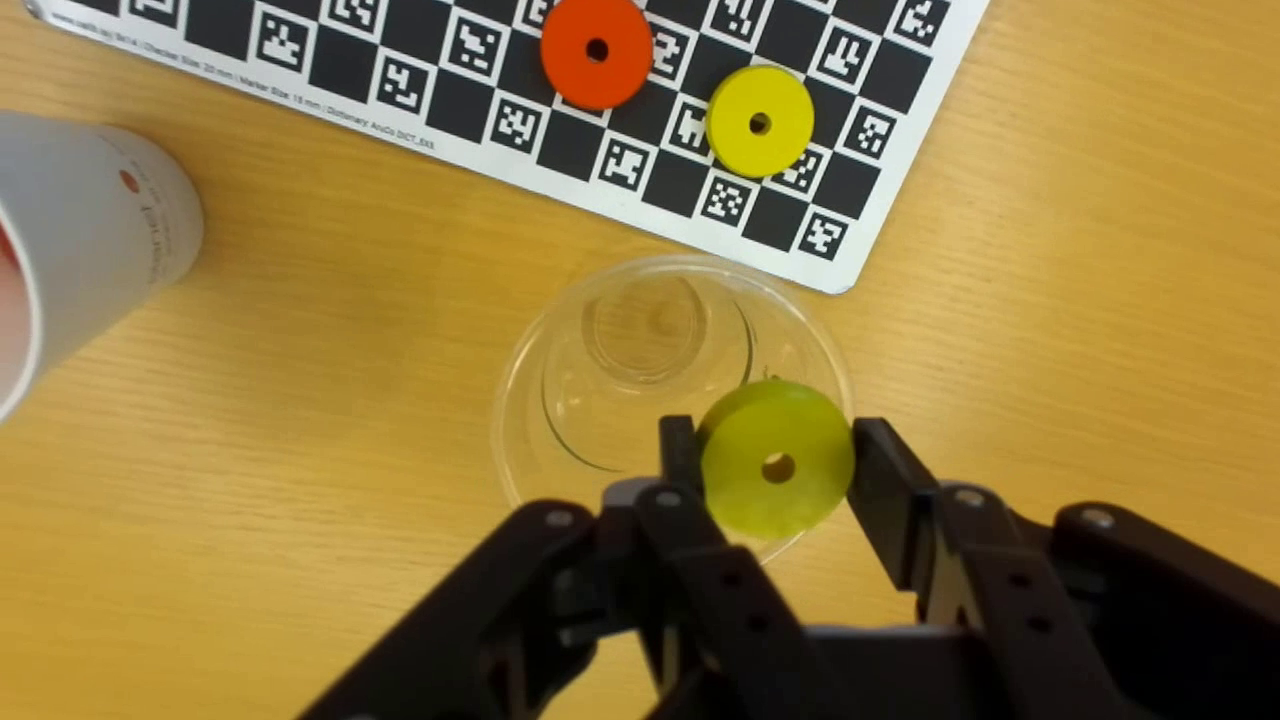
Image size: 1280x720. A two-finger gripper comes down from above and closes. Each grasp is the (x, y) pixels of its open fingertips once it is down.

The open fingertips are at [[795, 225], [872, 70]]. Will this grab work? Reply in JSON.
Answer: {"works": false, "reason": "misses"}

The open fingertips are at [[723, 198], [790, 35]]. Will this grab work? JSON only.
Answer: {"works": true}

